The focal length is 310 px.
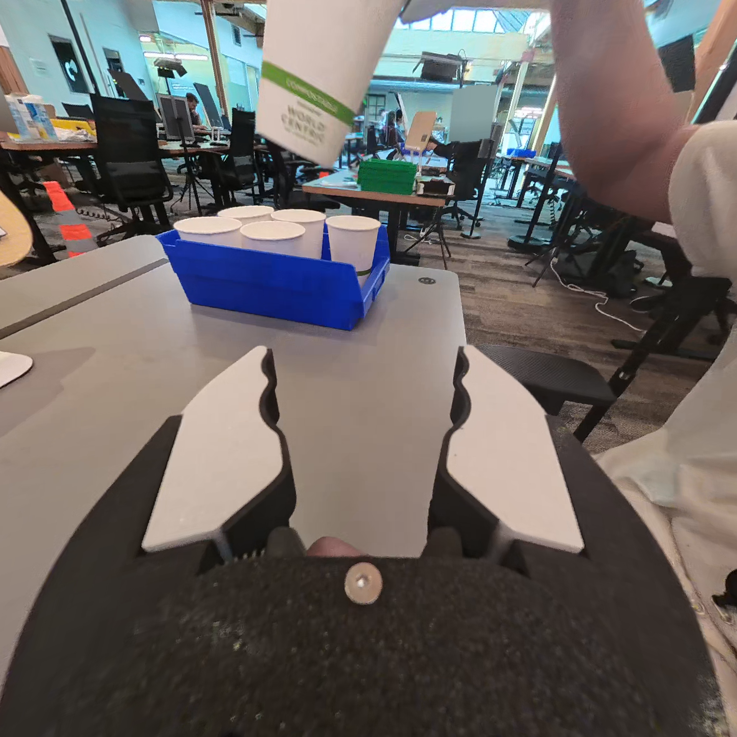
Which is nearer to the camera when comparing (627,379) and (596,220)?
(627,379)

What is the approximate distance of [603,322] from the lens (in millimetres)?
2147

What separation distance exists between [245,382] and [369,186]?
176.8 cm

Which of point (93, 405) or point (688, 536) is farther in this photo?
point (93, 405)

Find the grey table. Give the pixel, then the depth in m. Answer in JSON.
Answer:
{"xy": [119, 359], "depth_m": 0.366}

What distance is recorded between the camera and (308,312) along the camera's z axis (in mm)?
440

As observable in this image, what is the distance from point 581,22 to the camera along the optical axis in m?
0.28

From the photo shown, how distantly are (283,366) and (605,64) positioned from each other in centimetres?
44.0

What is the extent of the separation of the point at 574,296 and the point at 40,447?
119.01 inches

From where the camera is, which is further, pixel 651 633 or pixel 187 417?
pixel 187 417

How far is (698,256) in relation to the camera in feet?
1.05

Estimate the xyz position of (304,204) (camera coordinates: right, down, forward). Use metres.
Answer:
(-0.514, -1.318, 2.489)

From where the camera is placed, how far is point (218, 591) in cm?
4.8

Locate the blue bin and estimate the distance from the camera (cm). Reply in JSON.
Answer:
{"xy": [275, 283], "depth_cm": 41.8}

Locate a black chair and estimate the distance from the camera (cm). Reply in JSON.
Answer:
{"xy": [558, 375], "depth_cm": 46.1}

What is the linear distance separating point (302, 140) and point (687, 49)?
2.32 meters

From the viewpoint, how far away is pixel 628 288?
8.120 ft

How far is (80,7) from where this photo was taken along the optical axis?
464.3cm

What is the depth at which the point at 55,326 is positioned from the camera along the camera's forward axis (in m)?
0.41

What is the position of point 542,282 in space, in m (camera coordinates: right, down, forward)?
(1.524, -0.751, 2.707)
